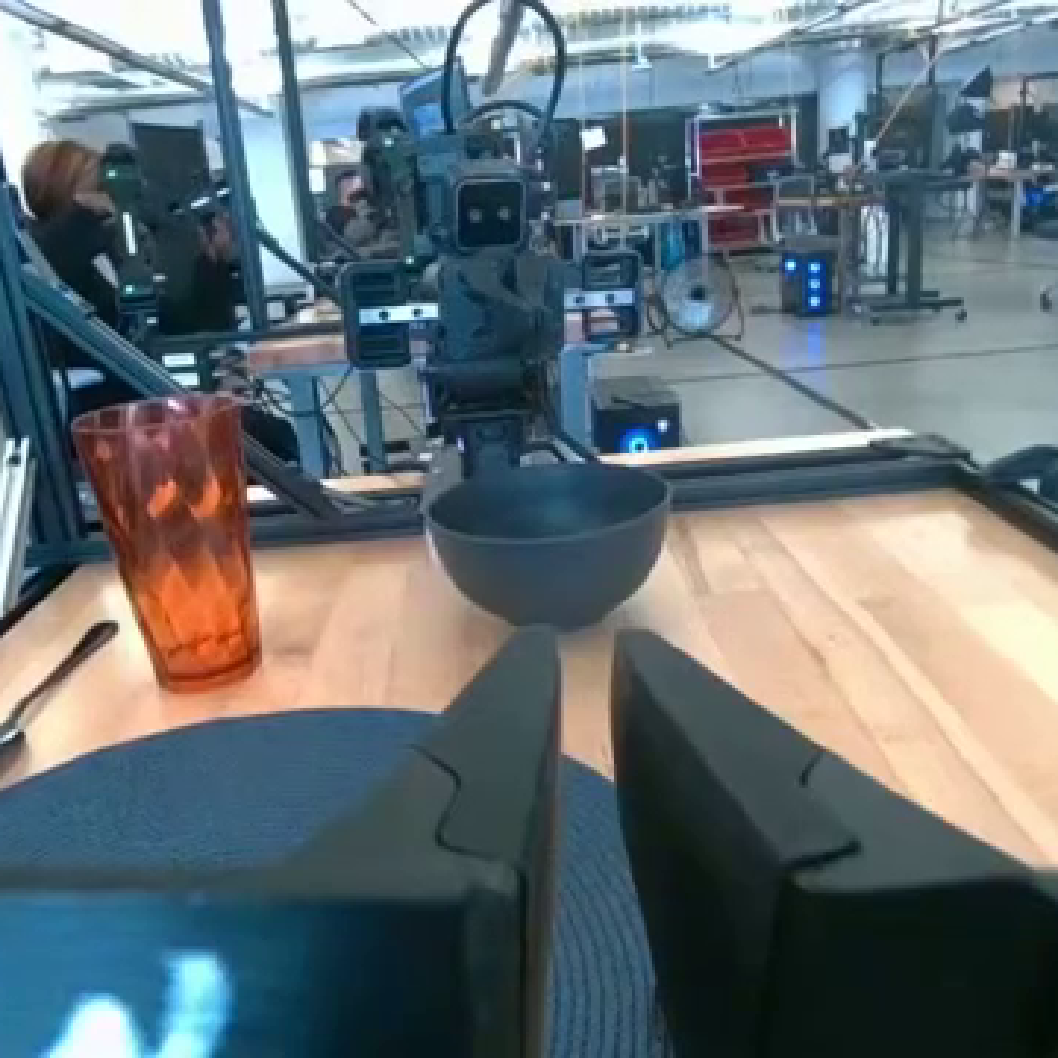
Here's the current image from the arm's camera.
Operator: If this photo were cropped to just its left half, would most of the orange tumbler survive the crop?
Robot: yes
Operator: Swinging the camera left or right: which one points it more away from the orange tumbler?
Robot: right
